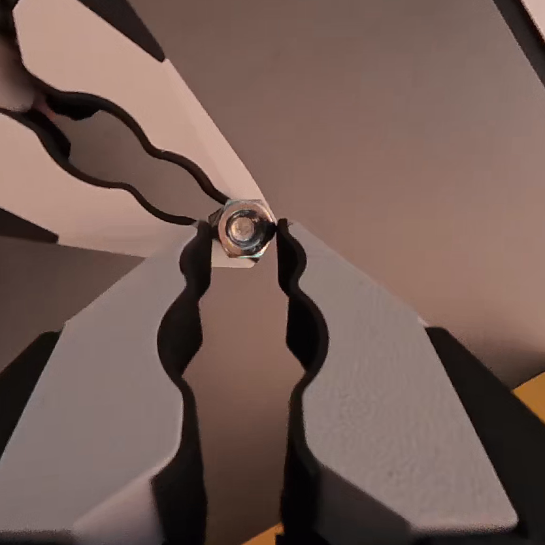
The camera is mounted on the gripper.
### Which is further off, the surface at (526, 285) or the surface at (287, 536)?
The surface at (526, 285)

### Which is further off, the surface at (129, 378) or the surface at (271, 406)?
The surface at (271, 406)

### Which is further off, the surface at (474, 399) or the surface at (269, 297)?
The surface at (269, 297)

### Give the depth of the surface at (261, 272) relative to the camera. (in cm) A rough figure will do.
Roughly 28 cm

